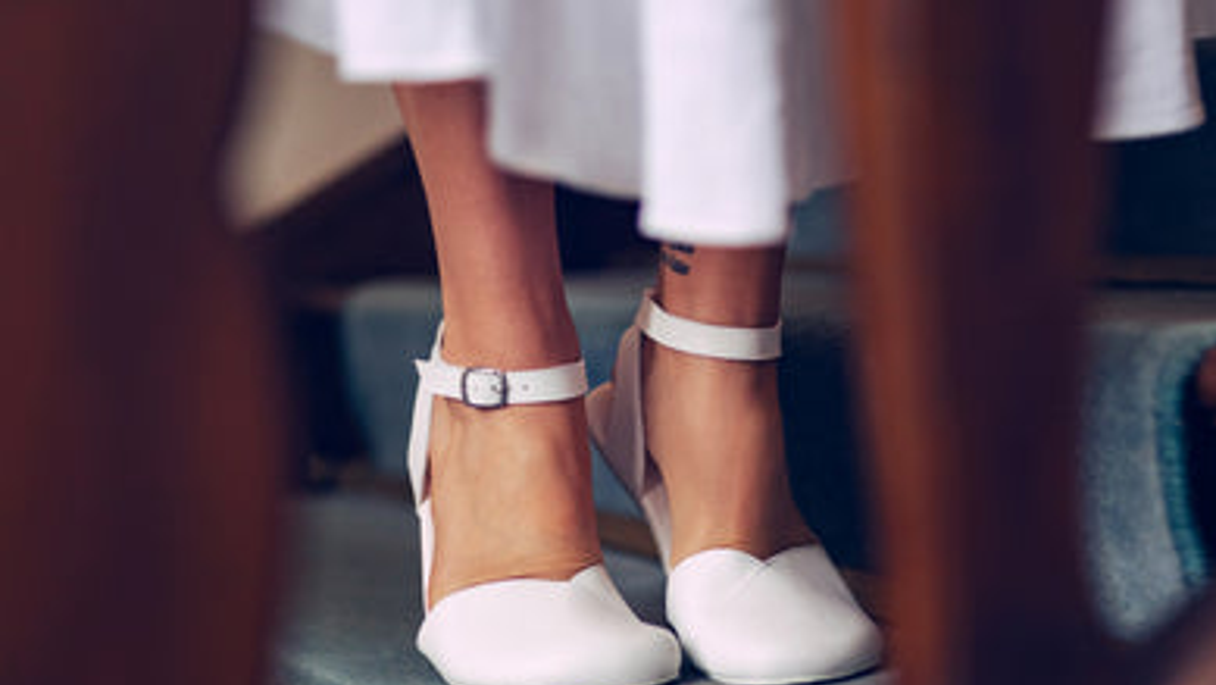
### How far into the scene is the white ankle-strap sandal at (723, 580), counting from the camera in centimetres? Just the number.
98.9

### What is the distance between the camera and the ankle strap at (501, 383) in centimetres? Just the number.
100.0

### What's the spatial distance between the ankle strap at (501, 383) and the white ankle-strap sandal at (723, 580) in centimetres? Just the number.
12.1

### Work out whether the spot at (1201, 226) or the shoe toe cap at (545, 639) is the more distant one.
spot at (1201, 226)

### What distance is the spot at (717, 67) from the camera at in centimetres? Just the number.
81.1

